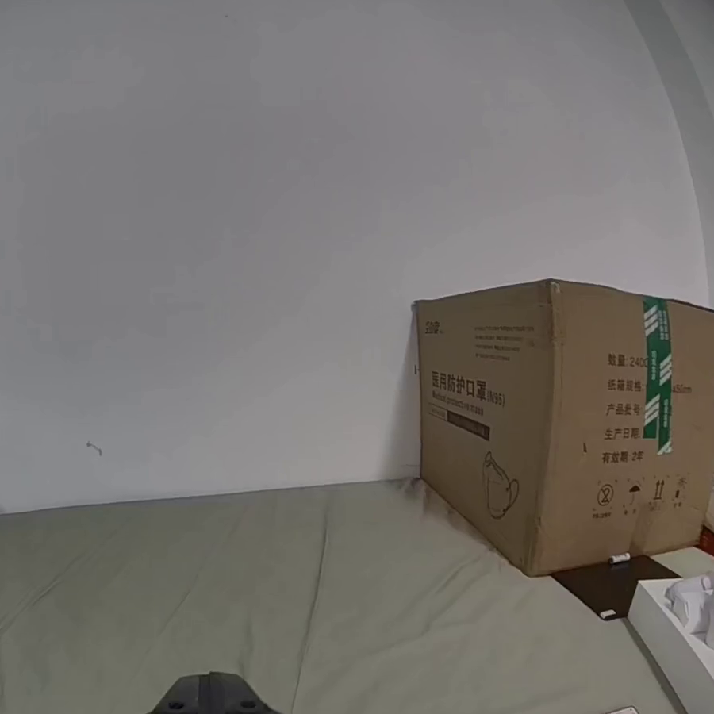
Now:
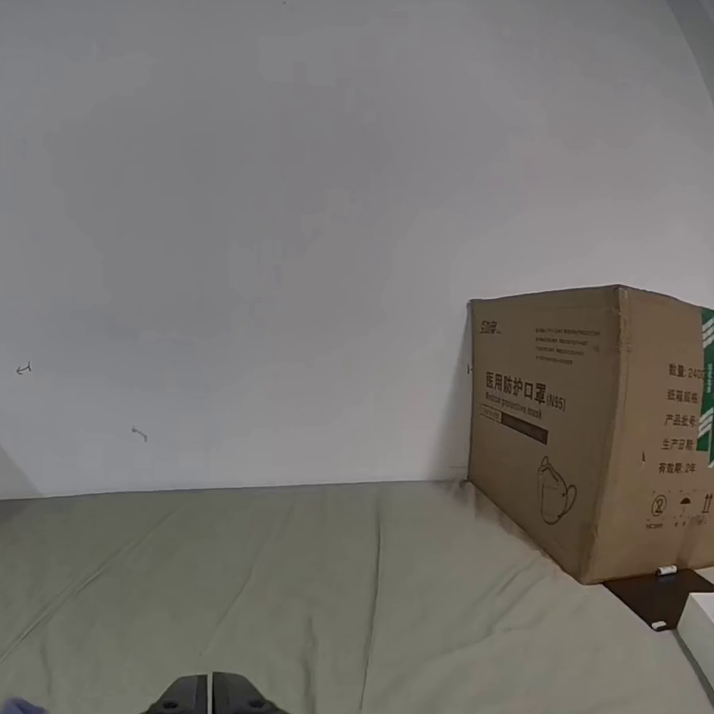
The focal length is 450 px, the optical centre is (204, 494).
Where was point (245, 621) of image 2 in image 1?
[187, 626]
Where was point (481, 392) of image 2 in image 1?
[428, 391]
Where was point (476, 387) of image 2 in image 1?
[423, 387]
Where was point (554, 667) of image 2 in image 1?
[493, 661]
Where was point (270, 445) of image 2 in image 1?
[222, 453]
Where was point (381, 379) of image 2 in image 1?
[328, 384]
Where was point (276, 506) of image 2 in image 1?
[227, 513]
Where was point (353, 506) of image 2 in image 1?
[302, 510]
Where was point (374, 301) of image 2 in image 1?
[318, 308]
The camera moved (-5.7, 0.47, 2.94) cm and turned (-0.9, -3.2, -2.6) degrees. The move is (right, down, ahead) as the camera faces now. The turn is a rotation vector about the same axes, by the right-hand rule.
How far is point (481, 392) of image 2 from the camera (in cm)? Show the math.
Same point in image 1: (428, 391)
Lens distortion: too large to triangulate
Depth by eye ≈ 101.1 cm
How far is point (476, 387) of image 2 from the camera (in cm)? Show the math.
Same point in image 1: (423, 387)
Lens distortion: too large to triangulate
Depth by eye ≈ 104.3 cm
